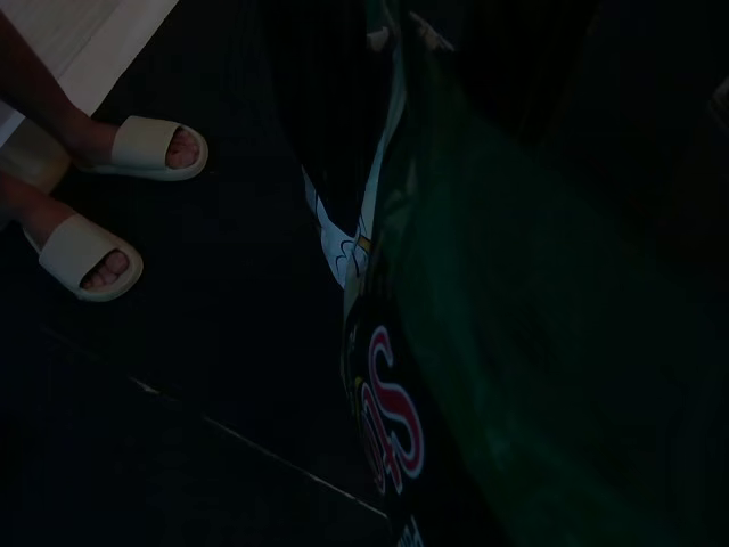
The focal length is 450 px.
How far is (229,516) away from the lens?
1.559 feet

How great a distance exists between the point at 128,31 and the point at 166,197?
0.345 m

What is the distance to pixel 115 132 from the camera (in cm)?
64.8

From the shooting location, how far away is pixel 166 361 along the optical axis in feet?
1.811

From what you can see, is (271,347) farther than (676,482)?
Yes

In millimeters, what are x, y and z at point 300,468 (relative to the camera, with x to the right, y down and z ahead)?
(-71, 206, 496)

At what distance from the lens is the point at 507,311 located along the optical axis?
0.068m

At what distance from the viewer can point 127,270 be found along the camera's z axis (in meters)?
0.596

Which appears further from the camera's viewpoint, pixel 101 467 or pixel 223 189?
pixel 223 189

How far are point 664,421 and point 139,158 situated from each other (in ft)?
2.348

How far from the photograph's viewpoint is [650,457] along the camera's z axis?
0.180ft

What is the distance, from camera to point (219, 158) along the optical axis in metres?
0.659

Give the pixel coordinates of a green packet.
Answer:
(456, 341)

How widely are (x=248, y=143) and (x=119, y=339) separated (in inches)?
12.77

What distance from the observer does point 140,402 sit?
533mm

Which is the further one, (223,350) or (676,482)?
(223,350)

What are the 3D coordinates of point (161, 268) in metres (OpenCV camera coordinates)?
(-0.271, -0.018, 0.601)

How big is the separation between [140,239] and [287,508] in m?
0.402
